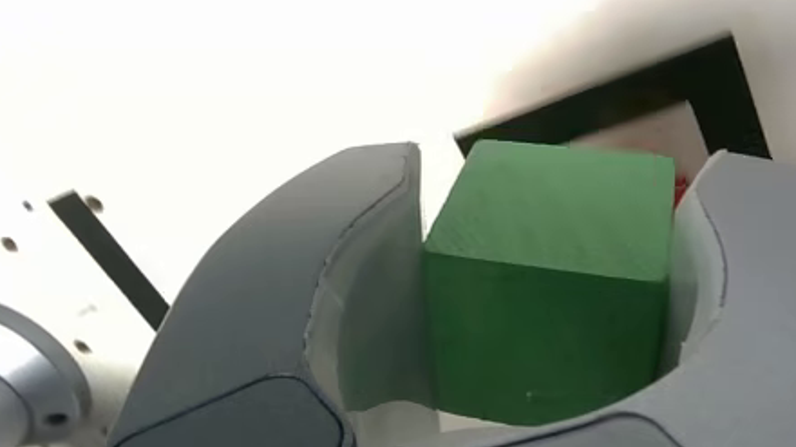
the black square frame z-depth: 22.5 cm
